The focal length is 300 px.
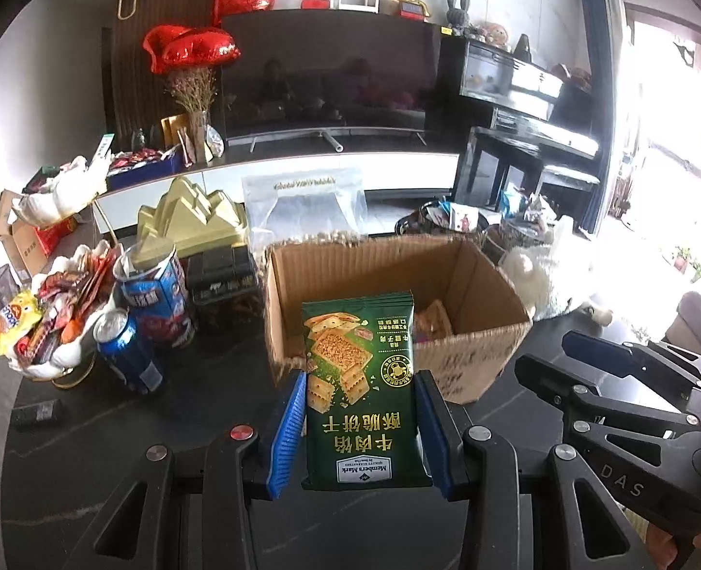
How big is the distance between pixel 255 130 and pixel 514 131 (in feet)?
4.614

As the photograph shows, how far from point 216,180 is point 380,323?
1.353m

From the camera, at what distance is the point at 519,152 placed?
1526mm

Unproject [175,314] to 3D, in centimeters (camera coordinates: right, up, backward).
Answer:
(-23.8, -3.7, -35.2)

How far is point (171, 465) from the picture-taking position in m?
0.059

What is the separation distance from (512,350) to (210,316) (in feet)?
1.281

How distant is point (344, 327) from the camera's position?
130 mm

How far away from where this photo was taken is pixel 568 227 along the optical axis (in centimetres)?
42.7

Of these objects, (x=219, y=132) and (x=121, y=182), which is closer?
(x=121, y=182)

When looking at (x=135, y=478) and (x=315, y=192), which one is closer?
(x=135, y=478)

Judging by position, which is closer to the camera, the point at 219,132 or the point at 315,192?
the point at 315,192

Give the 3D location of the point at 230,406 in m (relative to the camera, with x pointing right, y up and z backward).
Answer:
(-0.149, -0.147, -0.323)

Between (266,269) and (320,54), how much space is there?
149.8 cm

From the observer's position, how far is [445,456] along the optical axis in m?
0.070

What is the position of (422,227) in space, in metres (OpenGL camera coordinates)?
(0.145, 0.117, -0.585)

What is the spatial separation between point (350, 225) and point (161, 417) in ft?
1.443

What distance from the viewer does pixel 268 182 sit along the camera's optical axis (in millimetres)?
449

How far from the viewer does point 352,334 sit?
0.128 meters

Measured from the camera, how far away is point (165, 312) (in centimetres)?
33.8

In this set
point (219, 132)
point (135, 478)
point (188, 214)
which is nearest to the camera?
point (135, 478)

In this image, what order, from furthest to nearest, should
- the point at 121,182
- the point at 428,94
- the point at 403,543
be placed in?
the point at 428,94
the point at 121,182
the point at 403,543

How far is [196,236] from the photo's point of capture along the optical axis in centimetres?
42.3

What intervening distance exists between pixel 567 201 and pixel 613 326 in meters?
1.923
